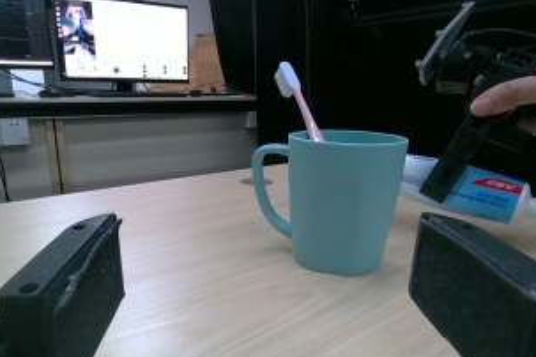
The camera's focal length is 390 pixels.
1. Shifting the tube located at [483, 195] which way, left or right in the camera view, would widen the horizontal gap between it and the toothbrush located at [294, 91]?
right
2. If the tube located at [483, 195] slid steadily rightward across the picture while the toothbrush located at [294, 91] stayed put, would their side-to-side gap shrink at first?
no
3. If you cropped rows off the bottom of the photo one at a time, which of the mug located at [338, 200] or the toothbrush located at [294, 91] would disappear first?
the mug
